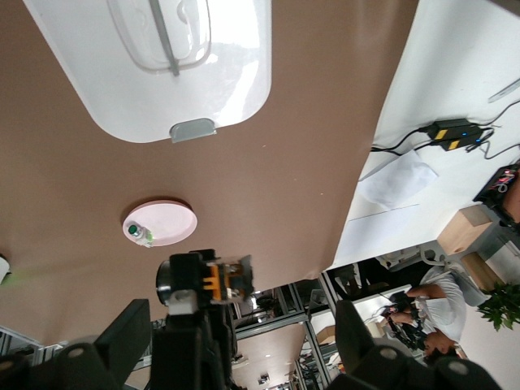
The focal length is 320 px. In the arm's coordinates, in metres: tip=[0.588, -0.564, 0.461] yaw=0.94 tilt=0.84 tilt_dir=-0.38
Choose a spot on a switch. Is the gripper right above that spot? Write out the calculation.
Switch: pixel (214, 282)
Where the gripper would land: (175, 46)
Offset right in the picture ≈ -0.016 m (as if seen from straight overhead; perspective puts the point's pixel right of the landing spot)
Offset up in the picture ≈ -0.107 m
Picture right, in the arm's axes = (cos(yaw), sin(yaw)) = (cos(0.94), sin(0.94)) = (0.590, 0.808)
Picture up, in the arm's axes = (-sin(yaw), cos(yaw)) = (-0.808, 0.590)
Move = offset right × picture right + offset up × picture up = -0.016 × (0.590, 0.808) + (-0.107) × (-0.808, 0.590) = (0.077, -0.076) m
Goal = tip + move = (0.588, -0.564) + (0.077, -0.076) = (0.665, -0.640) m
Length of the move = √(0.077² + (-0.076)²) = 0.108 m
Lined up (within 0.02 m)? 0.108 ≥ 0.02, so no
